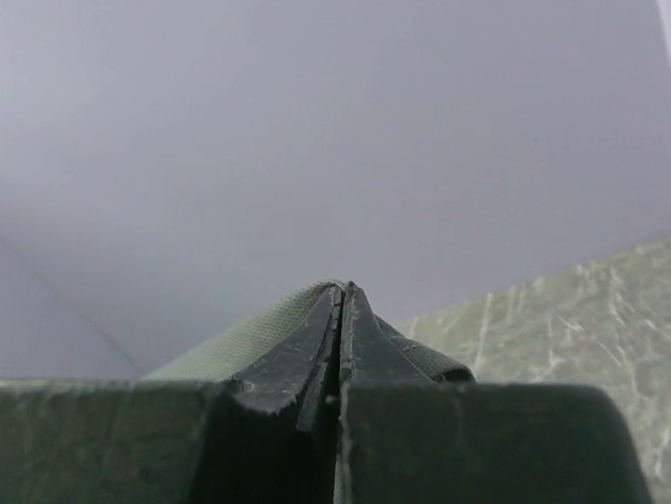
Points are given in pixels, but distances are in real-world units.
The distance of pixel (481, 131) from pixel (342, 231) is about 28.8cm.
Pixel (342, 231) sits 85.2cm from the camera.
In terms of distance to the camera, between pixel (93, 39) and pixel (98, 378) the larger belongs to pixel (98, 378).
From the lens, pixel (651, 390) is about 58.7cm away.
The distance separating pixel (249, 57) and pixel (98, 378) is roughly 77.4cm.
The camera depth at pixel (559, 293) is 79.0cm.
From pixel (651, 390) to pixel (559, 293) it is 22.9cm.
